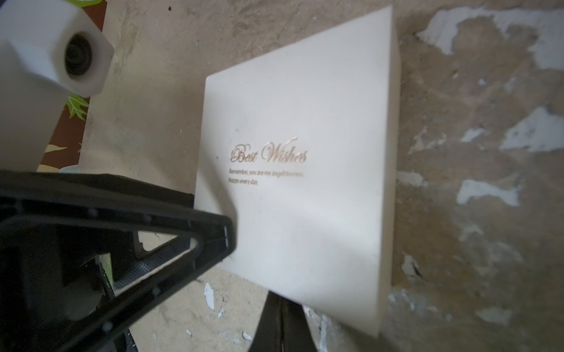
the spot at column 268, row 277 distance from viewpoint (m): 0.079
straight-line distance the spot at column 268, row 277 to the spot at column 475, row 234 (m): 0.078
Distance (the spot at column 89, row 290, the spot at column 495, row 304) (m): 0.178
